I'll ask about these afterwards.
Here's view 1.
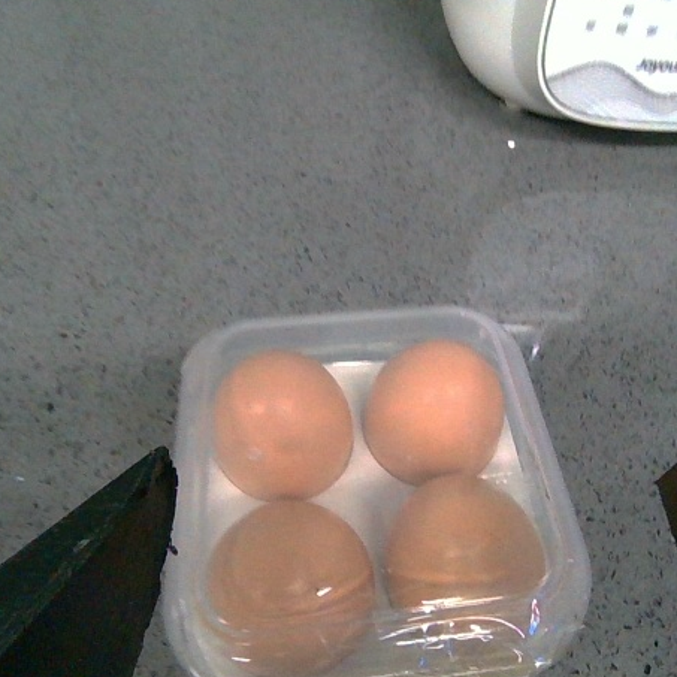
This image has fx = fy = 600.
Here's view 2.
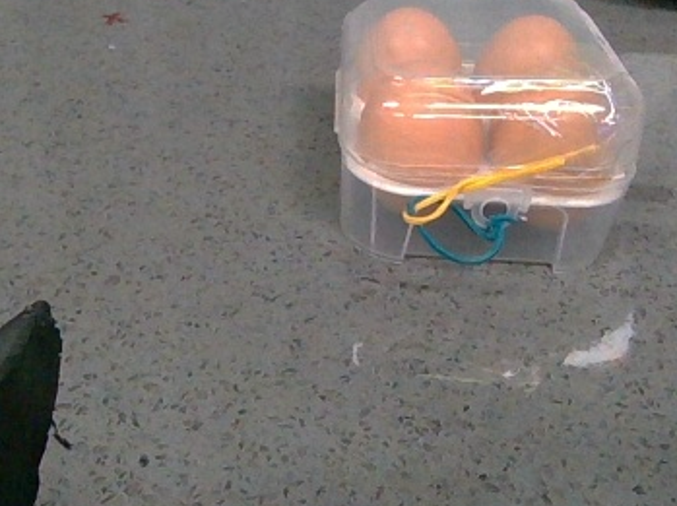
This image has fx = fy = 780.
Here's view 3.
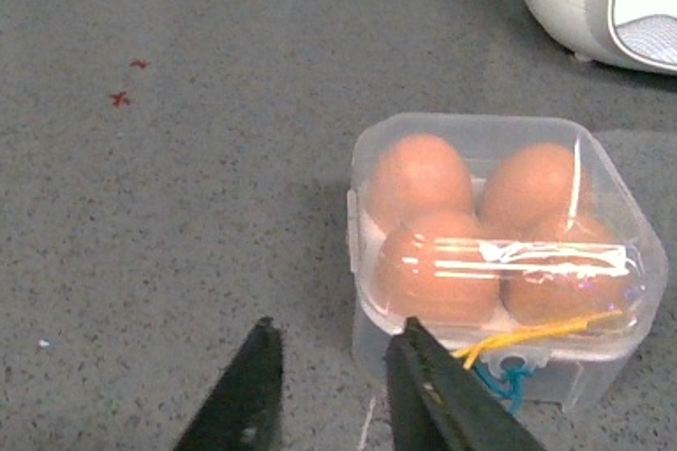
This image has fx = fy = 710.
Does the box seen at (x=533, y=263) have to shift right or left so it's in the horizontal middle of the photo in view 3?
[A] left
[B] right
A
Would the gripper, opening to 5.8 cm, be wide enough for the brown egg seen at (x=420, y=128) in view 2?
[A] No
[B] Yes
B
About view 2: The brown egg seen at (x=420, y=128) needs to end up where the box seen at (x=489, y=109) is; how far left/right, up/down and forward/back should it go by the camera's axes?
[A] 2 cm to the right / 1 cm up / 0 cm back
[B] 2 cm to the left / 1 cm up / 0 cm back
A
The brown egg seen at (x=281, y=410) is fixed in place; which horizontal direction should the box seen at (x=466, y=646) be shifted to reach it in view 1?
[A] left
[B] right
A
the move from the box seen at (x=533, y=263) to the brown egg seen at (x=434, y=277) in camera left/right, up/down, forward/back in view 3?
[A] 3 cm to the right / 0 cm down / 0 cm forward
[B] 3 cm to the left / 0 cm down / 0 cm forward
B
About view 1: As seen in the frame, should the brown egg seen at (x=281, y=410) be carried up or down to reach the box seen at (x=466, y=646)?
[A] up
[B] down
B
